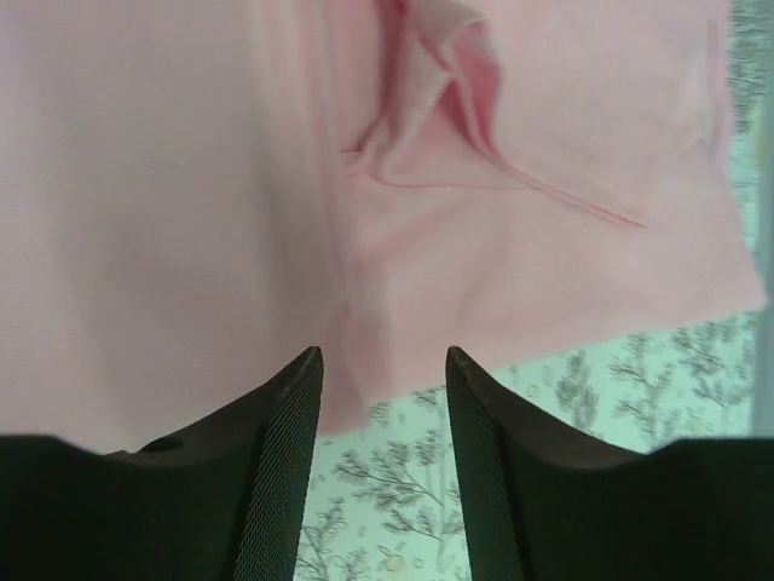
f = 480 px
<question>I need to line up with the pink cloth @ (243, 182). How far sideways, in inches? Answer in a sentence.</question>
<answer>Centering the tool tip on the pink cloth @ (243, 182) calls for a sideways translation of 2 inches left.</answer>
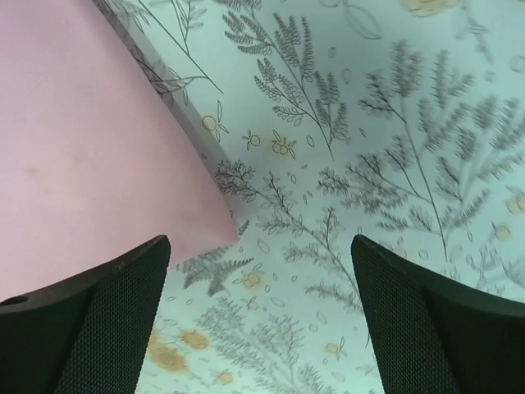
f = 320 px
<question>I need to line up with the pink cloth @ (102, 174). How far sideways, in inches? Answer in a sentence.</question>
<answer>Centering the tool tip on the pink cloth @ (102, 174) calls for a sideways translation of 4 inches left.</answer>
